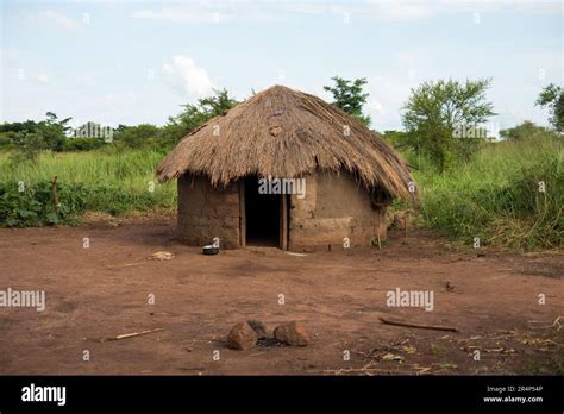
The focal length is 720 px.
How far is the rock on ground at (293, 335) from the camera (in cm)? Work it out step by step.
Opposite edges: (272, 333), (308, 333)
Real size ≈ 28.6 cm
Apparent size = 308 − 272 = 36 px
Distance = focal length × real size ÷ apparent size = 720 × 28.6 ÷ 36 = 572.0 cm
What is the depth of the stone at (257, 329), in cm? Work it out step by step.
Opposite edges: (251, 319), (265, 339)
Real size ≈ 20.3 cm
Apparent size = √((265 − 251)² + (339 − 319)²) = 24 px
Distance = focal length × real size ÷ apparent size = 720 × 20.3 ÷ 24 = 609.0 cm
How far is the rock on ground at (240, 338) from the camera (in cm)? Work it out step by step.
Opposite edges: (226, 336), (257, 336)
Real size ≈ 24.5 cm
Apparent size = 257 − 226 = 31 px
Distance = focal length × real size ÷ apparent size = 720 × 24.5 ÷ 31 = 569.0 cm
